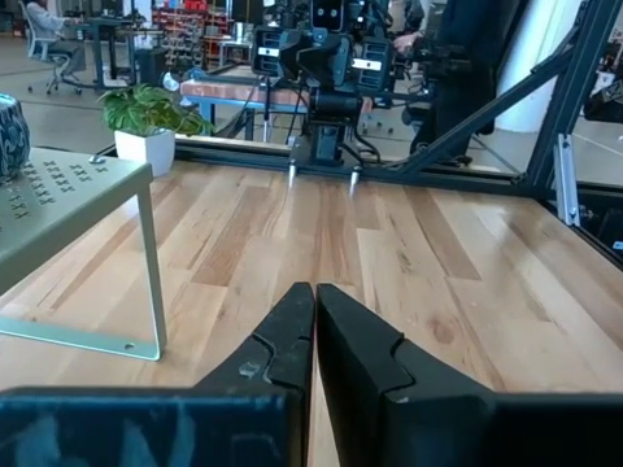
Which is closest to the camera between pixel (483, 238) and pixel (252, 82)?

Pixel (483, 238)

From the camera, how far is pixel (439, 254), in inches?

20.4 inches

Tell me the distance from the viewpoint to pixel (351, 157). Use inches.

30.2 inches

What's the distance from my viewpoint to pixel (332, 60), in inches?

20.7 inches

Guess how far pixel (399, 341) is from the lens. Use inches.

2.9 inches

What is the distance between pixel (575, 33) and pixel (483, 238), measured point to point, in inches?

13.9 inches

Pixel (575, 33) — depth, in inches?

25.7 inches

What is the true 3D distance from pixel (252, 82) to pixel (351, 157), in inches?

49.3 inches

